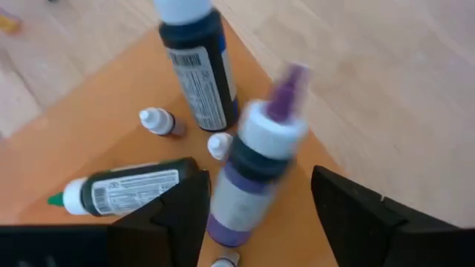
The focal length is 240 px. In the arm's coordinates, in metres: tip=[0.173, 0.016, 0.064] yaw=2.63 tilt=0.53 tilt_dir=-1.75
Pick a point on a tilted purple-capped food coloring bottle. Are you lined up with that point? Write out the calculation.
Tilted purple-capped food coloring bottle: at (249, 178)
Spot straight below the gripper: (262, 174)
Gap right in the image ~ -0.007 m
Gap up in the image ~ -0.002 m
Image right, in the arm's axes = (cos(yaw), sin(yaw)) = (cos(2.63), sin(2.63)) = (-0.872, 0.490)
Image up, in the arm's axes = (-sin(yaw), cos(yaw)) = (-0.490, -0.872)
Move = gap right * image right + gap up * image up = -0.007 * (-0.872, 0.490) + (-0.002) * (-0.490, -0.872) = (0.007, -0.002) m
New position = tip + move = (0.173, 0.016) + (0.007, -0.002) = (0.180, 0.014) m
Length of the move = sqrt(0.007**2 + (-0.002)**2) = 0.007 m
Lined up (within 0.02 m)? 0.007 < 0.02, so yes
